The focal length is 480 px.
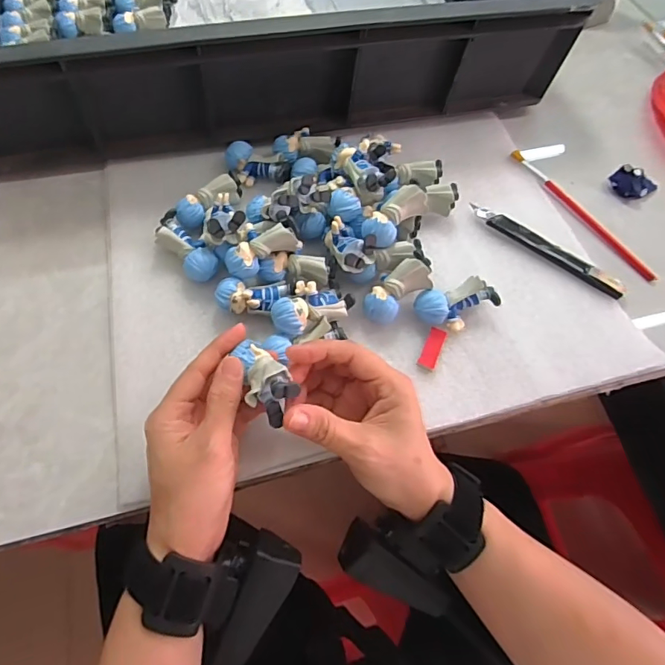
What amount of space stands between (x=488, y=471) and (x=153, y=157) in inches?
22.70

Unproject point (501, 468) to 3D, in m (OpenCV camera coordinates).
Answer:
(0.216, 0.169, 0.689)

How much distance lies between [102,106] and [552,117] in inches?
18.26

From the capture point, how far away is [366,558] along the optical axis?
0.329m

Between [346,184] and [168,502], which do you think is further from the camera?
[346,184]

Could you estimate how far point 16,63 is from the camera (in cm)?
31.1

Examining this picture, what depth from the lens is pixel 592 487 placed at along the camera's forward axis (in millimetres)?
915

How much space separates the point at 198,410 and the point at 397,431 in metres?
0.122

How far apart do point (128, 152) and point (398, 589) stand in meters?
0.415

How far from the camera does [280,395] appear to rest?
0.908 ft

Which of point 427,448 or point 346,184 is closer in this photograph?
point 427,448

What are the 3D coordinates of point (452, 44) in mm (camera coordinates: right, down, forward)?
(105, -259, 404)

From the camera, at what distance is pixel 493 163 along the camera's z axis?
0.471 metres

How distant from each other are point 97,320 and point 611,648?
381mm

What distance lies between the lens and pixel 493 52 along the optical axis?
421mm

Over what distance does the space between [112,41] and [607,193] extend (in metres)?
0.461

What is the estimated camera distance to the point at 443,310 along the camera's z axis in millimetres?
379

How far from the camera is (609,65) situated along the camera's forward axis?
23.97 inches

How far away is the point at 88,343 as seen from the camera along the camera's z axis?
0.352 metres

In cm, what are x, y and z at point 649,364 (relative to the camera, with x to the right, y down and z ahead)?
(23.7, 1.9, 39.5)

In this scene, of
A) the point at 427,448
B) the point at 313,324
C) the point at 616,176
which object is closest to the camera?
the point at 427,448

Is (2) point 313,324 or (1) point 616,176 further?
(1) point 616,176

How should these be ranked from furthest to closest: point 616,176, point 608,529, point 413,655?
point 608,529, point 413,655, point 616,176
